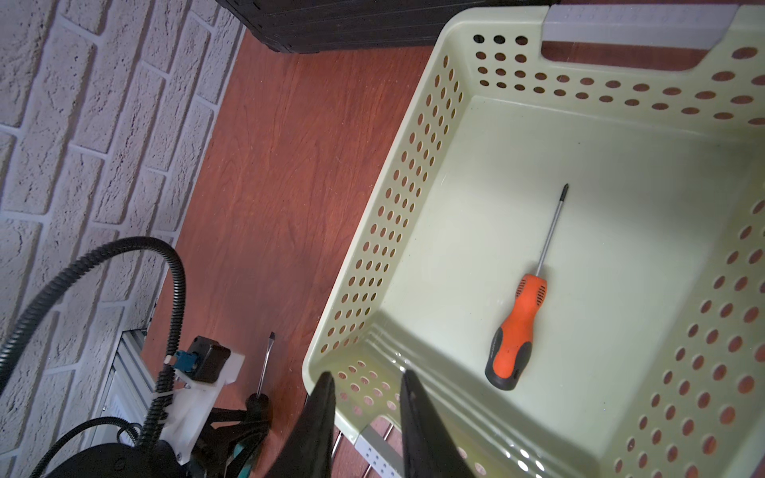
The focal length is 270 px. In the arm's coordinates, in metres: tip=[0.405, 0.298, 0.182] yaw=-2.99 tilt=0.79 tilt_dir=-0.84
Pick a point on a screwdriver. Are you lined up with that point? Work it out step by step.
Screwdriver: at (511, 342)
Spot straight below the gripper: (463, 328)
Offset right in the picture ≈ 0.039 m
Offset up in the picture ≈ -0.004 m
Picture right, in the arm's axes = (cos(yaw), sin(yaw)) = (cos(-2.99), sin(-2.99)) = (-0.989, -0.151)
Picture up, in the arm's axes = (-sin(yaw), cos(yaw)) = (0.151, -0.989)
Move = offset right * picture right + offset up * picture up = 0.039 * (-0.989, -0.151) + (-0.004) * (0.151, -0.989) = (-0.039, -0.002) m
Goal = tip + move = (0.405, 0.298) + (-0.039, -0.002) = (0.366, 0.296) m
Length of the move = sqrt((-0.039)^2 + (-0.002)^2) = 0.039 m
Lined up (within 0.02 m)? 0.039 >= 0.02, so no
